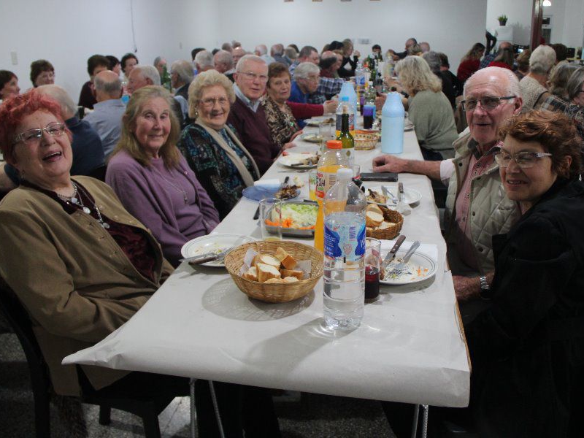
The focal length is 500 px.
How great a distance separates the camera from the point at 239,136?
3.33 metres

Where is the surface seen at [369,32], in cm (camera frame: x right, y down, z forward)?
(204, -489, 1319)

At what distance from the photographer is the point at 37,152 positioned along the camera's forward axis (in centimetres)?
154

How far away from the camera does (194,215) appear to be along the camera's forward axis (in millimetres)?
2305

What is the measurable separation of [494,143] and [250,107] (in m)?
1.83

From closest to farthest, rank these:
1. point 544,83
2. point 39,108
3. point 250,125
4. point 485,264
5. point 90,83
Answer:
1. point 39,108
2. point 485,264
3. point 250,125
4. point 544,83
5. point 90,83

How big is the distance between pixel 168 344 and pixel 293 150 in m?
2.33

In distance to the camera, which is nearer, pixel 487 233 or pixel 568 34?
pixel 487 233

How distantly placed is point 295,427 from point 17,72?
5.53 m

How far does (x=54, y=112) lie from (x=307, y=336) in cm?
113

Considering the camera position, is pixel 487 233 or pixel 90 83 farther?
pixel 90 83

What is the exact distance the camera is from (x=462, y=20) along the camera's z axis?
12886mm

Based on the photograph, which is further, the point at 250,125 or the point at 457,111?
the point at 457,111

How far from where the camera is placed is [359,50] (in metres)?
13.3

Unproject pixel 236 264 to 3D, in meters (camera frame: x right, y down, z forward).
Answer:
(-0.15, 0.12, 1.33)

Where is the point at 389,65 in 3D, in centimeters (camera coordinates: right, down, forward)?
(139, -219, 716)

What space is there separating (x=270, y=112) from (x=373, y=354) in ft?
9.92

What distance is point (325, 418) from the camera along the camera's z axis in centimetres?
194

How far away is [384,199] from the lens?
1.89 meters

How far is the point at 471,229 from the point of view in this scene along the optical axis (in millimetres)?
1919

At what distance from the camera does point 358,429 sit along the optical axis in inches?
74.3

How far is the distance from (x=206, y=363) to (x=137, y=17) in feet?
29.4

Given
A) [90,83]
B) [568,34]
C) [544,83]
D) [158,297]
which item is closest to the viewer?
[158,297]
